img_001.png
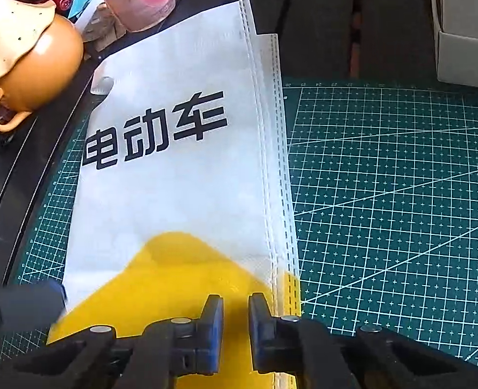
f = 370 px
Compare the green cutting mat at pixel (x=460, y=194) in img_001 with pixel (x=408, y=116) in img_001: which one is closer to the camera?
The green cutting mat at pixel (x=460, y=194) in img_001
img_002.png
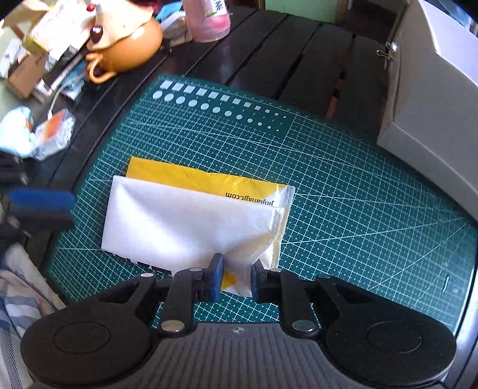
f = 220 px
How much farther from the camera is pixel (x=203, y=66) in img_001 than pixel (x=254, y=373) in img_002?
201 millimeters
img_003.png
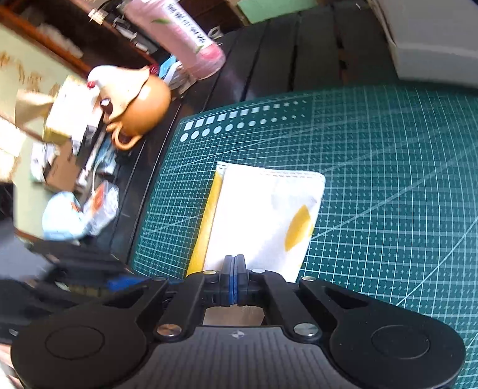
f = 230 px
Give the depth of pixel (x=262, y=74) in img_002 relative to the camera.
230 millimeters
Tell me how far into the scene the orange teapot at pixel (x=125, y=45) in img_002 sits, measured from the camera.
208 millimeters
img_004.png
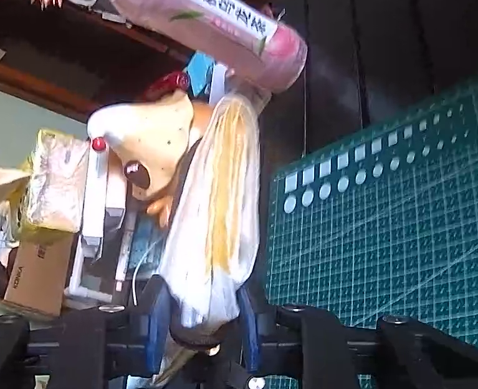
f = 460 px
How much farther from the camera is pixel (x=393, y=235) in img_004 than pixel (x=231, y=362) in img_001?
125 millimeters
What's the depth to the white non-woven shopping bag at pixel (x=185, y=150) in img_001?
221 millimeters
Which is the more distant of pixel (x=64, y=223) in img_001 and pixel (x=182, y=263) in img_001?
Pixel (x=64, y=223) in img_001
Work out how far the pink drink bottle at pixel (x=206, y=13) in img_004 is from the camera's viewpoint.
356 millimeters
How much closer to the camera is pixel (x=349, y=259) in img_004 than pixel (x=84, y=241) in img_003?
58 millimeters
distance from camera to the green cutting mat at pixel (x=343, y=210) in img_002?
175 millimeters
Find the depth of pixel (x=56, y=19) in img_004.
2347 millimeters
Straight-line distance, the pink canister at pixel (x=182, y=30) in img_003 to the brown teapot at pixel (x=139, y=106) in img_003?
127 millimeters
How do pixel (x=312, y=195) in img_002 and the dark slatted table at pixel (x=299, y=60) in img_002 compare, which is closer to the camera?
Pixel (x=312, y=195) in img_002
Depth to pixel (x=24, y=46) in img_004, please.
2673 millimeters
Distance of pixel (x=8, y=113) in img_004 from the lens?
1870 millimeters
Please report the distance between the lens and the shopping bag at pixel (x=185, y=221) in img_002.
146 millimeters
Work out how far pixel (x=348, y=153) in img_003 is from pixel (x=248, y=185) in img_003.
82 millimeters
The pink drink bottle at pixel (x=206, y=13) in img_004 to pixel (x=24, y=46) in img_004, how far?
2803 millimeters
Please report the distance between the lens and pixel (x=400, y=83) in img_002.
146 millimeters
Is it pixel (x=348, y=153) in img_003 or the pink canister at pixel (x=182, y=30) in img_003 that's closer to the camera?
Pixel (x=348, y=153) in img_003
